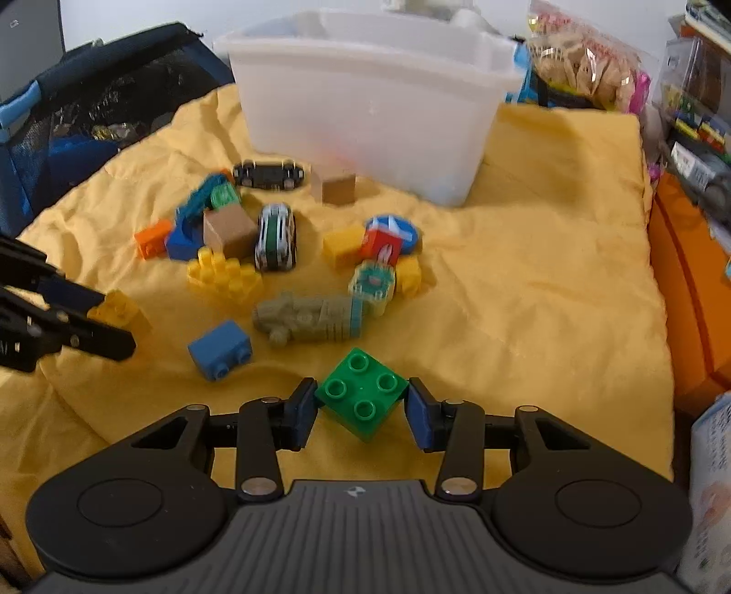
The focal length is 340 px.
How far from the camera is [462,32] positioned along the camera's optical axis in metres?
0.252

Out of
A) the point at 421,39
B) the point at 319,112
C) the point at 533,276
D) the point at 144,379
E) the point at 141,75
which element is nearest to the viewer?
the point at 144,379

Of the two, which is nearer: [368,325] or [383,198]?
[368,325]

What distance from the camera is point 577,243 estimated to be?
0.260 meters

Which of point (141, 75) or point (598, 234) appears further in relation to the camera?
point (141, 75)

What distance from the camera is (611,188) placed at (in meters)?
0.291

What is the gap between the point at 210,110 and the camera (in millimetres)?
346

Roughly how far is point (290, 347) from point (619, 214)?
35.0 cm

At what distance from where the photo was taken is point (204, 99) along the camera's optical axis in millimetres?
356

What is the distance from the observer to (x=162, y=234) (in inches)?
8.32

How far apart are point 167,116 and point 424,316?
0.989 m

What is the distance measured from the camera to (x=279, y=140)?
0.970ft

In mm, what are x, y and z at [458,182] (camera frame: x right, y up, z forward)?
(77, 103, 256)

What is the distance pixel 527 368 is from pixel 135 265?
0.273 meters

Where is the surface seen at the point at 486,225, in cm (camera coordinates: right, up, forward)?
(10.4, 7.0, 26.7)

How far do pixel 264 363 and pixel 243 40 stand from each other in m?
0.251

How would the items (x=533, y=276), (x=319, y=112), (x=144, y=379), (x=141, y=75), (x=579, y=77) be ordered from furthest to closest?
1. (x=141, y=75)
2. (x=579, y=77)
3. (x=319, y=112)
4. (x=533, y=276)
5. (x=144, y=379)

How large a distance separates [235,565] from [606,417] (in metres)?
0.209

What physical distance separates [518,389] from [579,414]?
4.4 centimetres

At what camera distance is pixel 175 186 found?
0.865 feet

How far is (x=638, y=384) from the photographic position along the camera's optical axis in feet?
0.557

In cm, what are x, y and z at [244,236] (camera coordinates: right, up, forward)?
(-7.6, 4.7, 20.4)

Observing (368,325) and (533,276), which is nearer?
(368,325)
